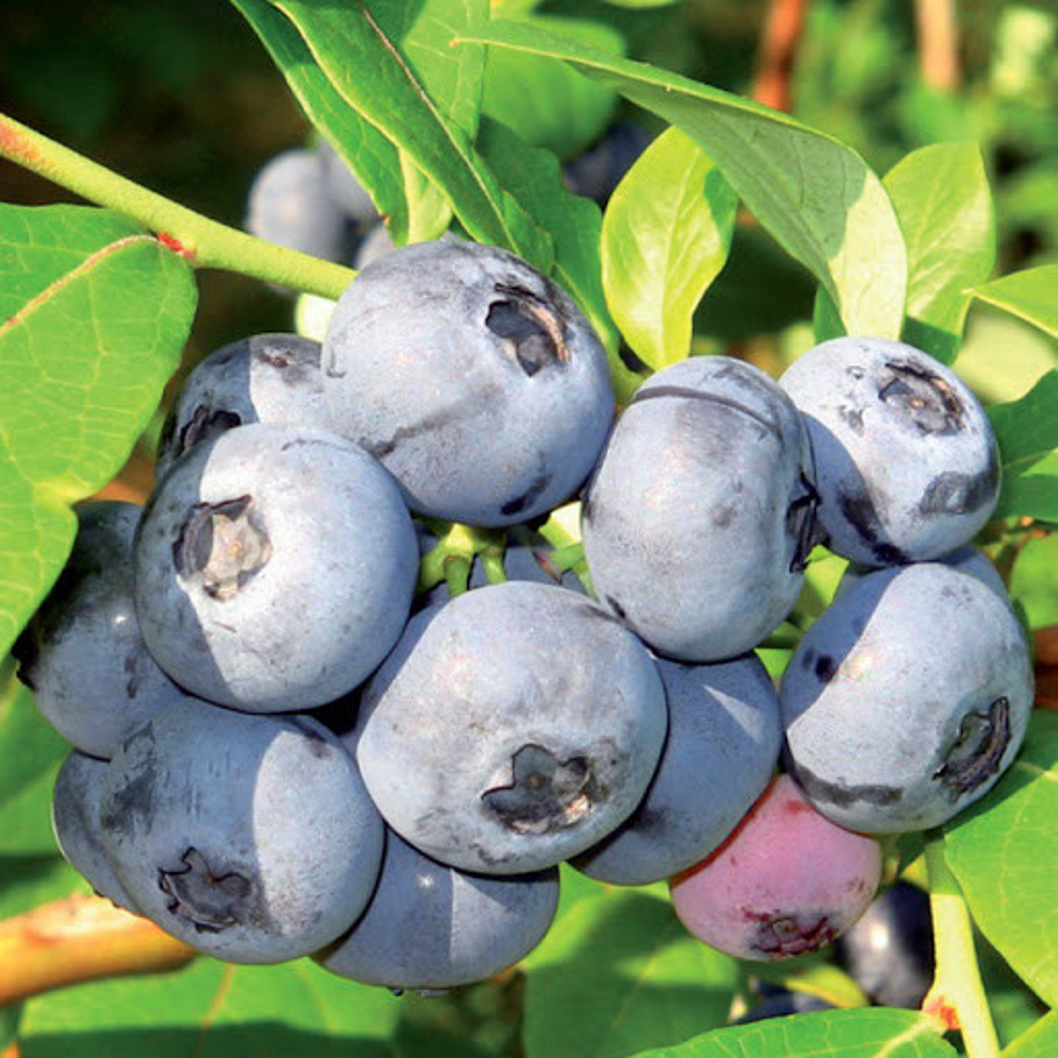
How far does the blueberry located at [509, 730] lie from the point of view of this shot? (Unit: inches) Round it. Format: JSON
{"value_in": 5}
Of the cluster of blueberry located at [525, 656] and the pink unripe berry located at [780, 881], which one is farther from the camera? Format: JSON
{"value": "pink unripe berry"}
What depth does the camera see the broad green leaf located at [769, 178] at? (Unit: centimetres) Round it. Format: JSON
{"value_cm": 16}
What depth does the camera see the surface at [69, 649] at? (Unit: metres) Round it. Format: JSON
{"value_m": 0.15}
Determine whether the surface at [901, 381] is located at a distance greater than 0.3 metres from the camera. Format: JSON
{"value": false}
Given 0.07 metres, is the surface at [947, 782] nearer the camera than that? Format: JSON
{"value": false}
